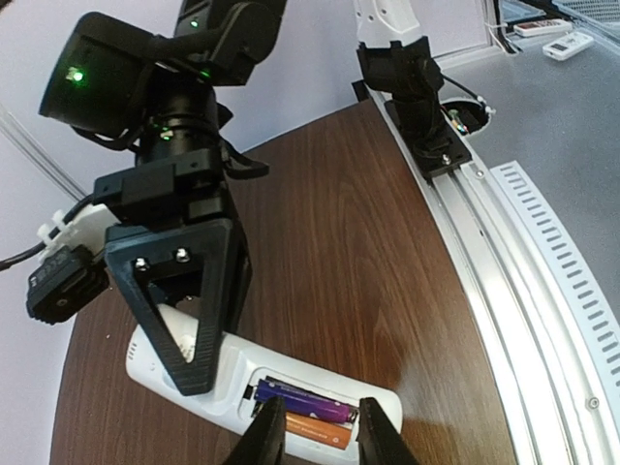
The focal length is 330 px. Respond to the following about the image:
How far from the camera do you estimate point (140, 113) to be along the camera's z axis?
0.168m

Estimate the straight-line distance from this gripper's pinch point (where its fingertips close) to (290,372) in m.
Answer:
0.051

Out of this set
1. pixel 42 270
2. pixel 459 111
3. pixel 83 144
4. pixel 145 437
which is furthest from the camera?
pixel 83 144

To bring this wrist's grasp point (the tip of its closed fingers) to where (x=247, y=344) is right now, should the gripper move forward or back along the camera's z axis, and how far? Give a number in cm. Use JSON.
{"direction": "forward", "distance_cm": 5.5}

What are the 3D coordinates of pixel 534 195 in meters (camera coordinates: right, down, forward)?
(0.242, -0.053, 0.308)

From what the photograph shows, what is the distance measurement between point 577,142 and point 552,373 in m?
0.293

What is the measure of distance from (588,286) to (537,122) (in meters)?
0.248

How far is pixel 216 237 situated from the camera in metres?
0.141

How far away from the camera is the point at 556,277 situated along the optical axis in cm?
25.0

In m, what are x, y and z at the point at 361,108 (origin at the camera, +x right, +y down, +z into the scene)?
(0.077, -0.237, 0.540)

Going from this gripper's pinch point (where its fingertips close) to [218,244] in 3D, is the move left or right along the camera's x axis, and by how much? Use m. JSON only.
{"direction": "left", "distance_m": 0.046}

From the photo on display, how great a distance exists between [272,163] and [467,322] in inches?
15.93

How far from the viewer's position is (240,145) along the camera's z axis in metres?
0.645

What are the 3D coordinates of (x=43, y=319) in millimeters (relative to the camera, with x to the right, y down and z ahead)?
(-168, 47, 146)

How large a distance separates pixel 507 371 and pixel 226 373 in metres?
0.228

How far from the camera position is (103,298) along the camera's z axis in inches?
21.22

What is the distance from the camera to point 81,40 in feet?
0.398

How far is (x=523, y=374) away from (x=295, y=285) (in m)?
0.257

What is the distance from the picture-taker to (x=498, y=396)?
22.2 cm

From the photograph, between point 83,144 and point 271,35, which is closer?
point 271,35

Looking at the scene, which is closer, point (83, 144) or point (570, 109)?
point (570, 109)

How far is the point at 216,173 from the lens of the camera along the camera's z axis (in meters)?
0.143

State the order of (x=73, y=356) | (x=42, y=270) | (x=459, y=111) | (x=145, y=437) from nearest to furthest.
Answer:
(x=42, y=270) < (x=145, y=437) < (x=459, y=111) < (x=73, y=356)

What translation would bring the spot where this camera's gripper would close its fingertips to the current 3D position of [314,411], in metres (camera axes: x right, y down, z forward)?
(-0.003, 0.022, 0.039)

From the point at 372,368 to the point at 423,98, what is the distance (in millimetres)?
311

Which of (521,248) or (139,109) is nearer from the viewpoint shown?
(139,109)

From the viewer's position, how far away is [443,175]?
37.9 cm
